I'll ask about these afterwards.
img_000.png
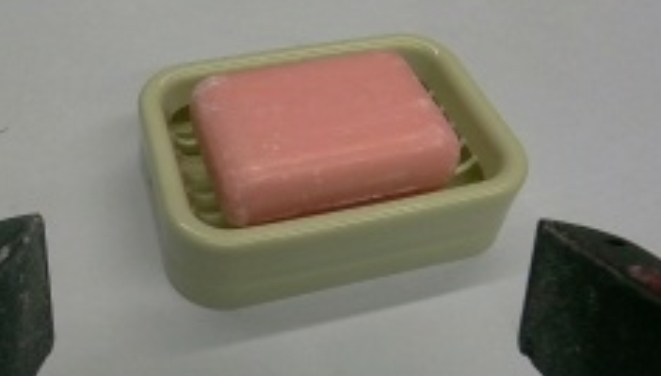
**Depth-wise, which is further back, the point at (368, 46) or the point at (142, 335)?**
point at (368, 46)

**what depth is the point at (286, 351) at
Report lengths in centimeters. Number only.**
19.1

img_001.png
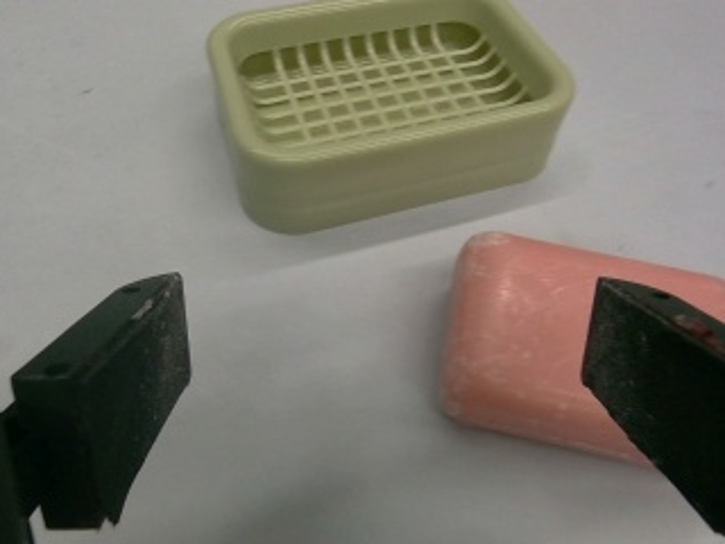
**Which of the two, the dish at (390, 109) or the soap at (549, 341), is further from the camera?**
dish

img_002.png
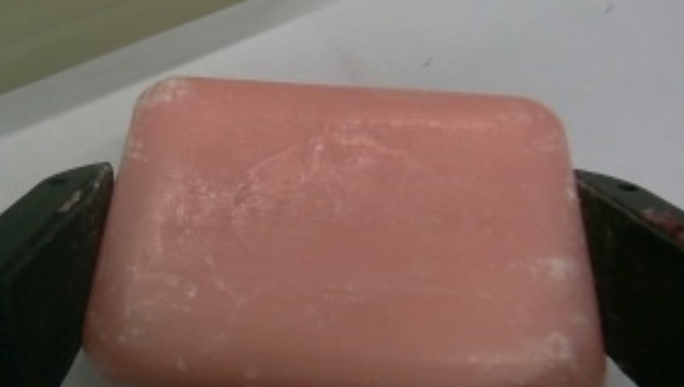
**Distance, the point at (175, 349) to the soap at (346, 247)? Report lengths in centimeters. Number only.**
2.7

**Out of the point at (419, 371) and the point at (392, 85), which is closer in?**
point at (419, 371)

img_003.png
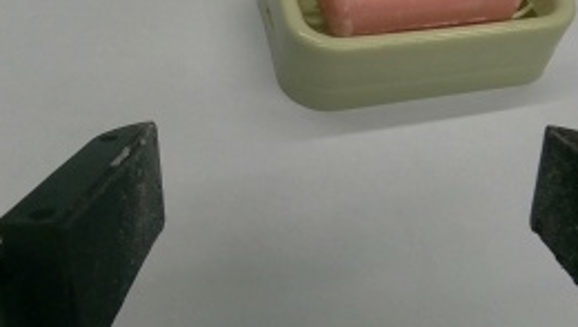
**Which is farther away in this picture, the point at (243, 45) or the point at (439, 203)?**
point at (243, 45)

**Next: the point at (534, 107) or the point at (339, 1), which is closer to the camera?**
point at (339, 1)

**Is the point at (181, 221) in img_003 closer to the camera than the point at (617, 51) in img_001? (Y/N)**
Y

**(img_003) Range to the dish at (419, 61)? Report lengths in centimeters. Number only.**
18.0

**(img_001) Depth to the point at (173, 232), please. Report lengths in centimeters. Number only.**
16.9

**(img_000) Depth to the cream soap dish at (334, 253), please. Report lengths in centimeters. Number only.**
19.5

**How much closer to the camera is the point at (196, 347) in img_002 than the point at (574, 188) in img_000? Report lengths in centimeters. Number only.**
18.9

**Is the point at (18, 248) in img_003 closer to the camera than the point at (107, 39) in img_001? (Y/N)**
Y

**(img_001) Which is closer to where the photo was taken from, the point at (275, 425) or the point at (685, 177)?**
point at (275, 425)

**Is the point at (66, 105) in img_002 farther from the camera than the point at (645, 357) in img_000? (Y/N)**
Y

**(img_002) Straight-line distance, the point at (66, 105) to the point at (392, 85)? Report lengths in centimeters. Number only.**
7.8

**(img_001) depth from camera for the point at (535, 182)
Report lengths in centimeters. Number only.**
19.3

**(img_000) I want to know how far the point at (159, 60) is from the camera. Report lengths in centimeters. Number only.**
26.9

